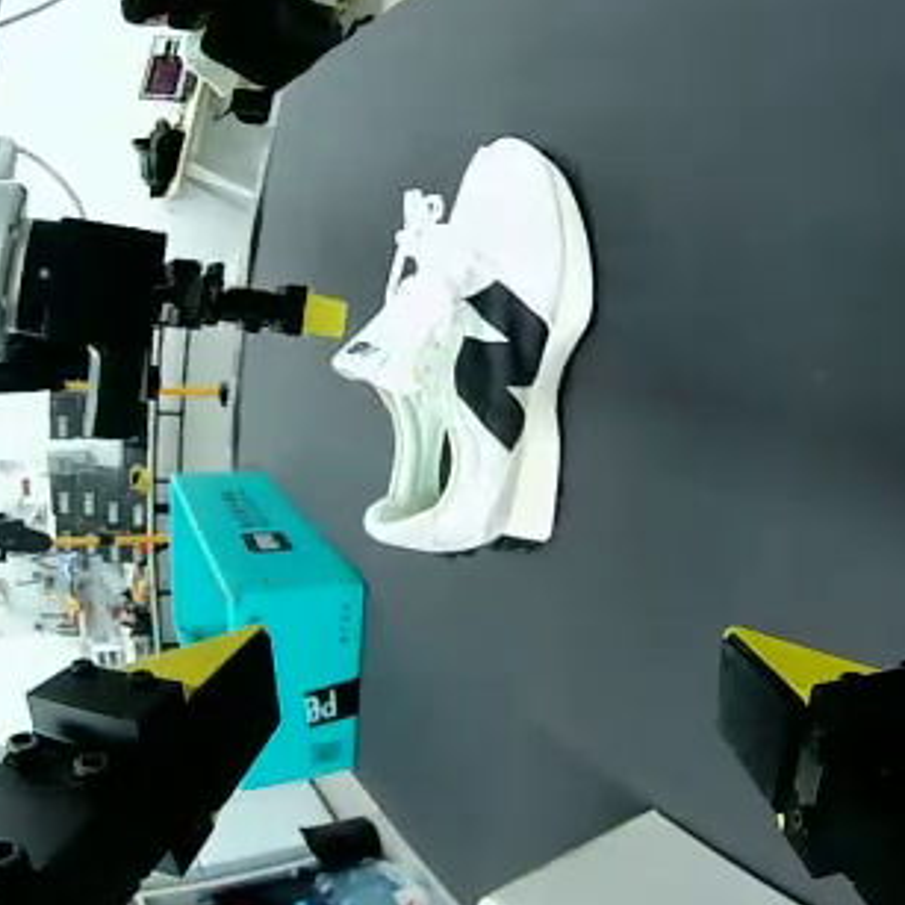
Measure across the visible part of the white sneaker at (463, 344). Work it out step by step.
Actual size ≈ 12.8 cm
Endpoints: (367, 327), (564, 362)
Size in pixels = √((564 − 367)² + (362 − 327)²) = 200 px
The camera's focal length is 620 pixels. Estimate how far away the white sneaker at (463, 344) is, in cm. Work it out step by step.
Depth = focal length × actual size ÷ size in pixels = 620 × 12.8 ÷ 200 = 39.7 cm
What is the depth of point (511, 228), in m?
0.396
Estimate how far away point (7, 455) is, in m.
2.534
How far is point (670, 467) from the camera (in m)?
0.353
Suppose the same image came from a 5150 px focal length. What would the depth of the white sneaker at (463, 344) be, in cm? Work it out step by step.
Depth = focal length × actual size ÷ size in pixels = 5150 × 12.8 ÷ 200 = 329.6 cm
